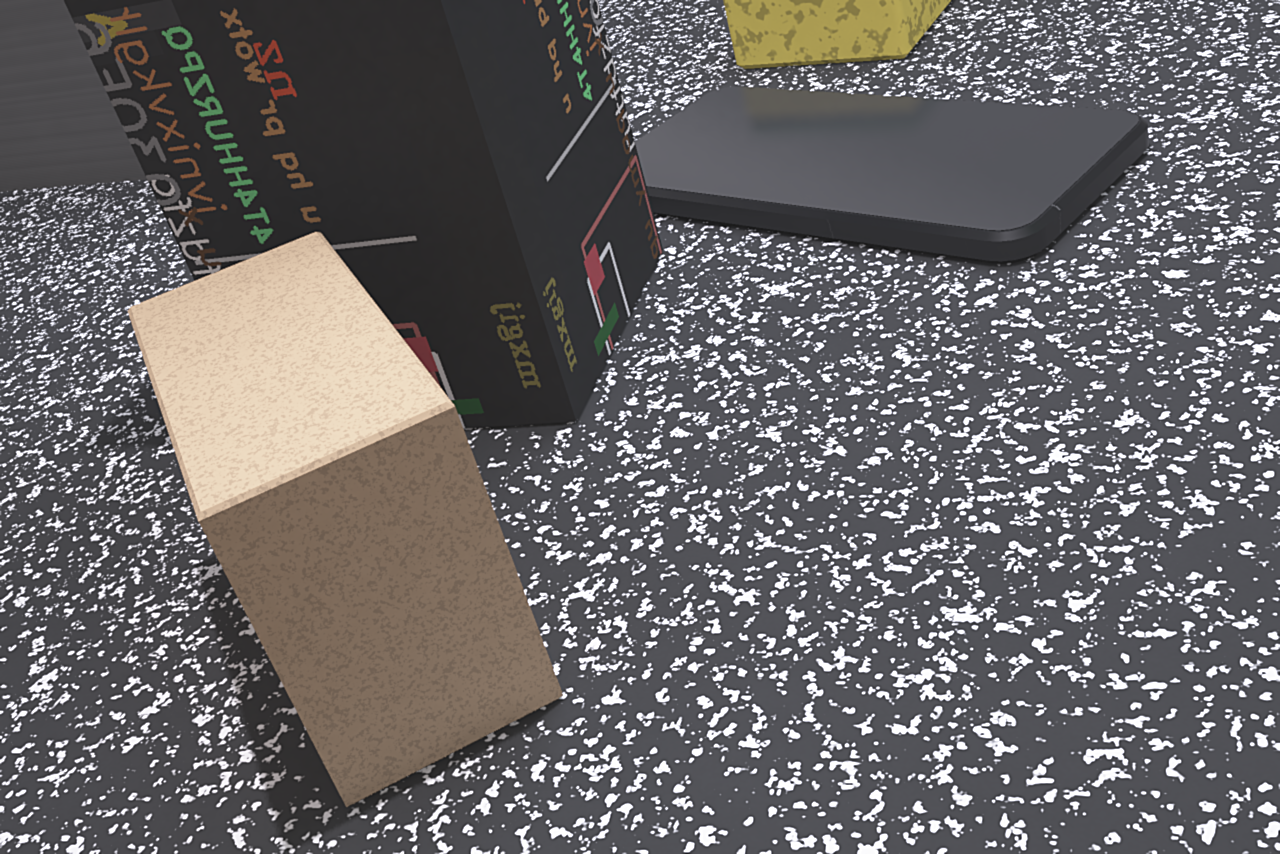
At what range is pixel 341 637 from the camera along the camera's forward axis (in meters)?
0.210

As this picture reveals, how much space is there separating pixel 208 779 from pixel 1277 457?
189mm

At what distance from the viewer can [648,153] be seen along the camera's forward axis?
0.401 m

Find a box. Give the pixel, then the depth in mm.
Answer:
[344,513], 201 mm

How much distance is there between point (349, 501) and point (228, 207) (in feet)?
0.386

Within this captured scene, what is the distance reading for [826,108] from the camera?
39.7cm

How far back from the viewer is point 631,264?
13.42 inches

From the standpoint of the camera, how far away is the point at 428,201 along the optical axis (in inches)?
11.04

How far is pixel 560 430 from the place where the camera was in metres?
0.303

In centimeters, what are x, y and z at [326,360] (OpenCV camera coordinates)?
(-5.0, -1.1, 22.2)

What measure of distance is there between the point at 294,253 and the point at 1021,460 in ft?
0.458

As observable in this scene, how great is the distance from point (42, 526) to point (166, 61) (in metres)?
0.115

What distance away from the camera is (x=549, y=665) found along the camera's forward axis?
0.228m

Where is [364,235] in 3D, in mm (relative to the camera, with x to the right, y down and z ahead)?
(-57, -39, 289)

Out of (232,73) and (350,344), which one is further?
(232,73)

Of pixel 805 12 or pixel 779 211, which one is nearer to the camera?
pixel 779 211

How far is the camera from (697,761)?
0.701 feet

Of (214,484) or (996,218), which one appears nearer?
(214,484)
